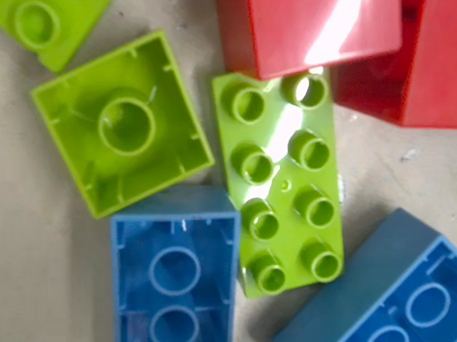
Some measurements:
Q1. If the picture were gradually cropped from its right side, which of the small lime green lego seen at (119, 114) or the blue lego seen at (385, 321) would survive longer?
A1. the small lime green lego

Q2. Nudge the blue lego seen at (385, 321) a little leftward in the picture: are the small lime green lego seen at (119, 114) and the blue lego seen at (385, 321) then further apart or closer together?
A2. closer together

